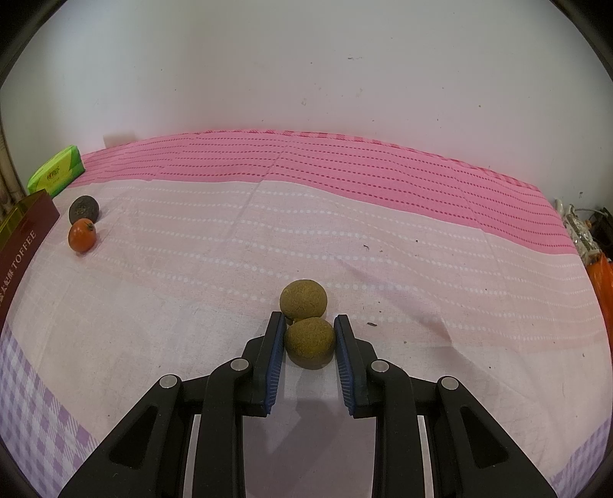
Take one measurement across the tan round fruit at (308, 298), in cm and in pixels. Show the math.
Real size ≈ 2.5 cm
Opposite edges: (279, 302), (326, 296)
Apparent size = √((326 - 279)² + (302 - 296)²) = 47 px
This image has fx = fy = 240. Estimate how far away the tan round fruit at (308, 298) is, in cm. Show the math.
Distance = focal length · real size / apparent size = 240 · 2.5 / 47 = 12.8 cm
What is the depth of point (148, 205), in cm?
19.8
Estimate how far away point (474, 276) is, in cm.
15.6
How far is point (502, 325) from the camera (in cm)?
12.4
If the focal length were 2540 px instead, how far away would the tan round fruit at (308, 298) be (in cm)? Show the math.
Distance = focal length · real size / apparent size = 2540 · 2.5 / 47 = 135.1 cm
